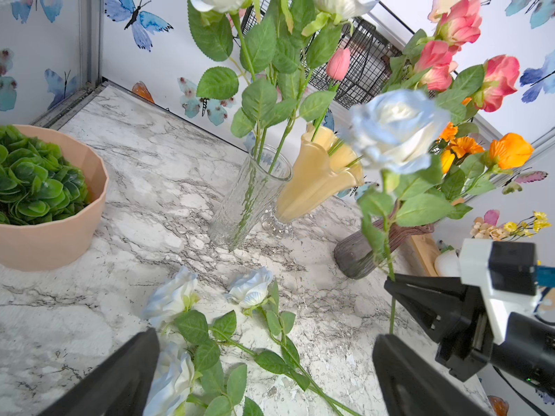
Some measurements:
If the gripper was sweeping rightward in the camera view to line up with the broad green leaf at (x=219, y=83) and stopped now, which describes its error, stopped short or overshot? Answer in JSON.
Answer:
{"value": "overshot"}
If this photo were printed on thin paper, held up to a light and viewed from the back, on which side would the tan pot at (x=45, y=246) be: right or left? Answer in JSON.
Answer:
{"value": "right"}
